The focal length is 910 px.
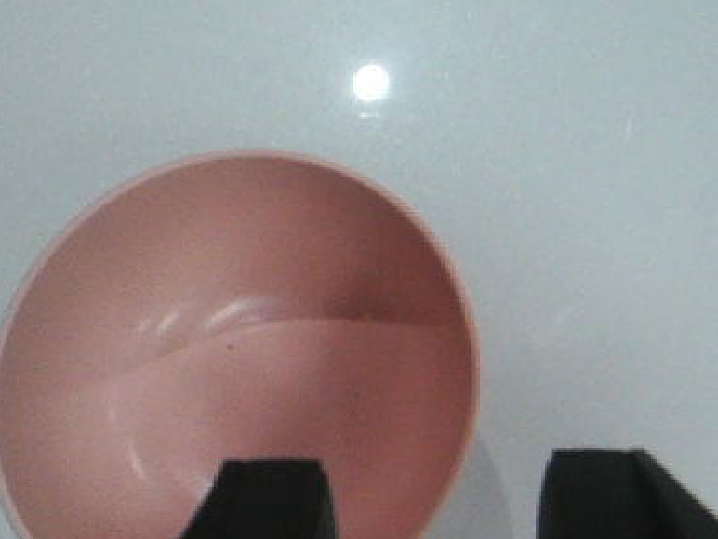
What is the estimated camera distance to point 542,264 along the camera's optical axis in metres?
0.31

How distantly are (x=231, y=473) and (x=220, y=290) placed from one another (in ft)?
0.61

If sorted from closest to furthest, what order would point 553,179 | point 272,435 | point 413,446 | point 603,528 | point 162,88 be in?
point 603,528, point 413,446, point 272,435, point 553,179, point 162,88

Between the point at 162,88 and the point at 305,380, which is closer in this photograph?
the point at 305,380

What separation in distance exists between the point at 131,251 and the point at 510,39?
16.0 cm

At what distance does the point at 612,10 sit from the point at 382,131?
0.321 ft

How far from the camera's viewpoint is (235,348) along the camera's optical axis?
29.3cm

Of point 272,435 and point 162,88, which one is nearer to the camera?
point 272,435

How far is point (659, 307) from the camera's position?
0.976 ft

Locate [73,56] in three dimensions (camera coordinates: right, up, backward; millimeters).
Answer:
(-107, 80, -355)

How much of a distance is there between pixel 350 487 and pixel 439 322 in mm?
57

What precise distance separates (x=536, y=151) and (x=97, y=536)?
0.19 metres

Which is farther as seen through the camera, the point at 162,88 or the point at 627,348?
the point at 162,88

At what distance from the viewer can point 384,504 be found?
252mm

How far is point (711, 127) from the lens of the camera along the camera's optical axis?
317mm

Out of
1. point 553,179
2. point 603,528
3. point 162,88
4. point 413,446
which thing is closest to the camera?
point 603,528

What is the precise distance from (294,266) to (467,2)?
0.425 feet

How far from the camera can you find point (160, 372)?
0.951ft

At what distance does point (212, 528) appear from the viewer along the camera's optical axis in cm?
9.6

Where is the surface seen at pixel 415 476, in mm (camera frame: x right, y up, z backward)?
(15, -57, -249)

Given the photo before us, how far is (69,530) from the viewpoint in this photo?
24.9 cm

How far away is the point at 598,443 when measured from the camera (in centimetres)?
28.5

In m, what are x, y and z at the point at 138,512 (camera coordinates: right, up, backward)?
(-0.064, -0.071, -0.272)
